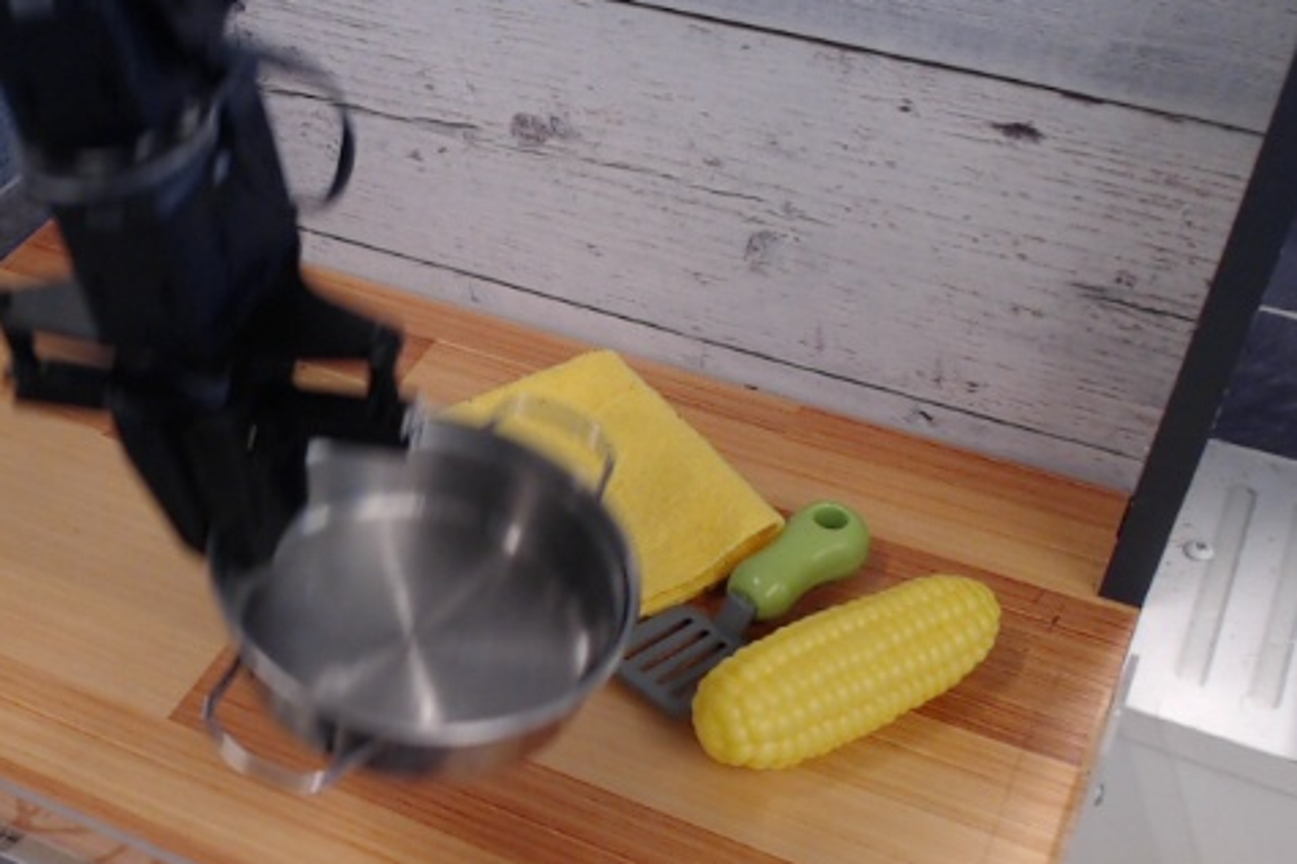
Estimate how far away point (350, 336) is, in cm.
33.9
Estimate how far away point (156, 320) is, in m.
0.342
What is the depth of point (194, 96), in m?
0.328
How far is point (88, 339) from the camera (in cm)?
35.6
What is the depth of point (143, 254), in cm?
33.0
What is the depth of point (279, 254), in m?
0.363
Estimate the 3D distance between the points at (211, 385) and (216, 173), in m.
0.051
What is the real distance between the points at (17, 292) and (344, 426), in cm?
8.3
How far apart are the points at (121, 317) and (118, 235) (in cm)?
2.2
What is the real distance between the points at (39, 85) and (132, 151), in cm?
2.0
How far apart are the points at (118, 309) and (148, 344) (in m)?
0.010
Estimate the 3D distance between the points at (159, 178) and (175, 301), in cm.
3.0
